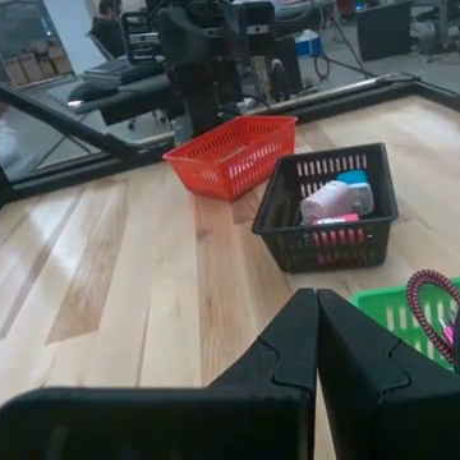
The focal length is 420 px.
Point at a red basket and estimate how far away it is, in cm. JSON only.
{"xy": [221, 164], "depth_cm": 47.3}
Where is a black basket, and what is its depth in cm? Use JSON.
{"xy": [335, 247], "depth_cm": 33.7}
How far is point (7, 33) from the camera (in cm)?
369.0
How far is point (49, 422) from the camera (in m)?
0.036
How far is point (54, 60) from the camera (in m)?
3.900
